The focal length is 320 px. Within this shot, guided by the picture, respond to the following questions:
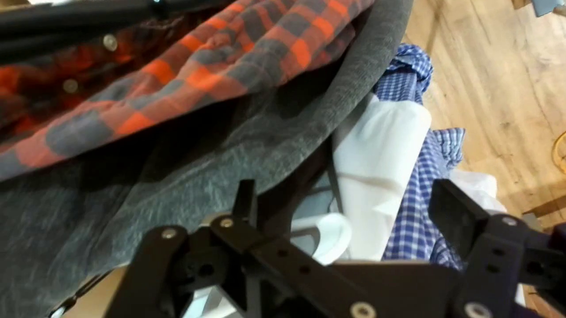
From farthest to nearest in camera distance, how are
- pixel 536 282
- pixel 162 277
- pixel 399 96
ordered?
pixel 399 96, pixel 536 282, pixel 162 277

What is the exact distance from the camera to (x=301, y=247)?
0.249m

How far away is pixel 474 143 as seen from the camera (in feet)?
4.896

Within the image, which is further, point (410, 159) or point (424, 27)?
point (424, 27)

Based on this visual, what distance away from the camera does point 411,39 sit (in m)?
1.324

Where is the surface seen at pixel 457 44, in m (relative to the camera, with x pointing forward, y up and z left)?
(1.291, 0.459, -0.683)

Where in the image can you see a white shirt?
(376, 167)

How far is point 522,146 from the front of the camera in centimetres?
144.5

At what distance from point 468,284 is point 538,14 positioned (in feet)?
4.647

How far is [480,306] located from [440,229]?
8.7cm

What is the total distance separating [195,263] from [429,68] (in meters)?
0.519

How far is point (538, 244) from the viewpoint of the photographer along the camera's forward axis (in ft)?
0.367

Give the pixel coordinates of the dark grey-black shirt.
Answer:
(287, 141)

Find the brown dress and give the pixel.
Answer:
(273, 212)

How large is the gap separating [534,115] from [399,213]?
4.672 ft

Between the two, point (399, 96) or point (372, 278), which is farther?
point (399, 96)

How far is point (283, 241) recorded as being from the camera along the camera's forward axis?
0.098m

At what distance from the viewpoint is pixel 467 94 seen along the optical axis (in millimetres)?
1384

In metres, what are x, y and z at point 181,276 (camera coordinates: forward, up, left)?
(0.109, -0.039, 0.035)

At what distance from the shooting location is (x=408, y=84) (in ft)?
1.611
